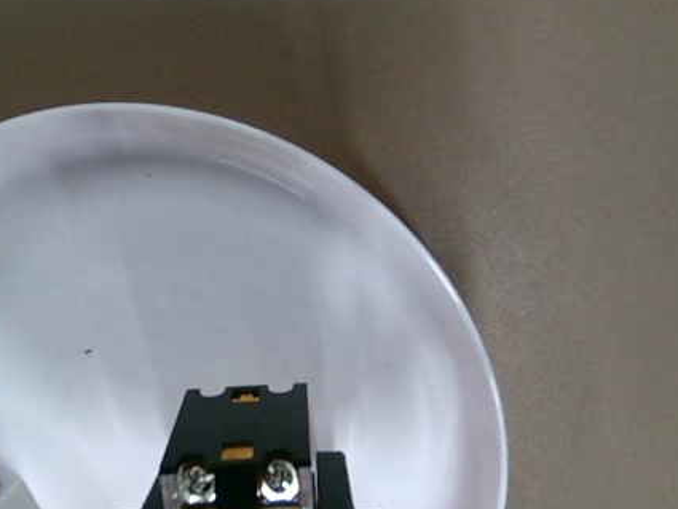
### what is distance between pixel 122,106 and pixel 508,19
(in centimetres)
Around 9.3 cm.

### what is distance between pixel 26,399 and pixel 610,423
(in centimetres)
Around 16.3 cm.

### what is distance between pixel 605,422 and pixel 372,144
(in centimetres)
Around 9.8 cm.

### Pixel 605,422 — depth, in centimetres?
Close to 17.1 cm.

